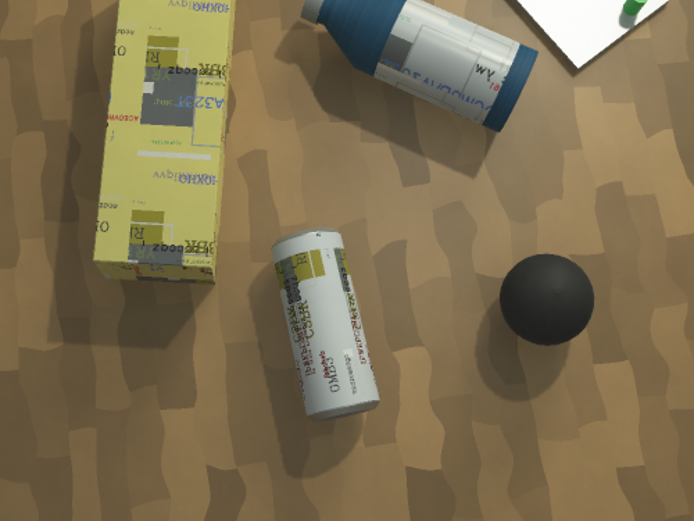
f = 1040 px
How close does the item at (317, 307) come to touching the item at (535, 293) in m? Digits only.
0.101

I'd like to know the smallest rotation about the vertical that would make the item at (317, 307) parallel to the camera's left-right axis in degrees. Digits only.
77

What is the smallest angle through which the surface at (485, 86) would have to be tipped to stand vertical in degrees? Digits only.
54

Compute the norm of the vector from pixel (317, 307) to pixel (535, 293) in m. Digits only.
0.153

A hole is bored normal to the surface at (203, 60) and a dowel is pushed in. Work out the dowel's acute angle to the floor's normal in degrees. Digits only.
0

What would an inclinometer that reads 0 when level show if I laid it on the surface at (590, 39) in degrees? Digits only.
0

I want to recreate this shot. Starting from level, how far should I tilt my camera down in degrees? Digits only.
77

